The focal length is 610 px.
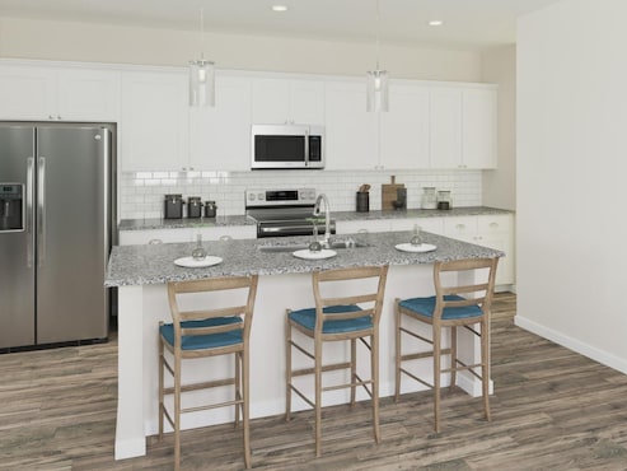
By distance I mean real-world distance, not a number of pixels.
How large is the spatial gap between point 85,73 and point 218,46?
132cm

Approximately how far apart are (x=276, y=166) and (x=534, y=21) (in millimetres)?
2709

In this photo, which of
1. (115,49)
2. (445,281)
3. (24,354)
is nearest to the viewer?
(445,281)

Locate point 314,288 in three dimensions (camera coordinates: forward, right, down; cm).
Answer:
(309, 1, 27)

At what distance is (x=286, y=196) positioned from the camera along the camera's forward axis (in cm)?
643

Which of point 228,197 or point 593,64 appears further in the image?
point 228,197

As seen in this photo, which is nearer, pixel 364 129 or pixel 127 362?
pixel 127 362

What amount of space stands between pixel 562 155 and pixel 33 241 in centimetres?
424

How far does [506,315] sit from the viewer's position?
5880 millimetres

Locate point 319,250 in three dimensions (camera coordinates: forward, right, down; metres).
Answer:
(3.57, 0.04, 0.09)

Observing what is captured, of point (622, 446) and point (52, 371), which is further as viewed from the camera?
point (52, 371)

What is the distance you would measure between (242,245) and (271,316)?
2.29 feet

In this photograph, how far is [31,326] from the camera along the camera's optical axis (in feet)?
16.3

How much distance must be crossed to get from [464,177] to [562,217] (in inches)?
96.8

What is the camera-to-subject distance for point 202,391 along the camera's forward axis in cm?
348

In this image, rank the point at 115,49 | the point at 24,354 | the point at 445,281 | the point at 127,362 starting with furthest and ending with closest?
the point at 115,49 → the point at 24,354 → the point at 445,281 → the point at 127,362

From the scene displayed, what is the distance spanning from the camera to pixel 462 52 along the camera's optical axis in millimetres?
6992

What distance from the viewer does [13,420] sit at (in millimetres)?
3607

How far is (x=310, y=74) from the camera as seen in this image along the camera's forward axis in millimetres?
6260

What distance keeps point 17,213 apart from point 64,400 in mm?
1722

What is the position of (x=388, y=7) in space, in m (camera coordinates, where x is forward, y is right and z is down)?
(5.15, 0.64, -1.94)

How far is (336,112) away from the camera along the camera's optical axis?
627cm

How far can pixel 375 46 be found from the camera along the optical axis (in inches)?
262
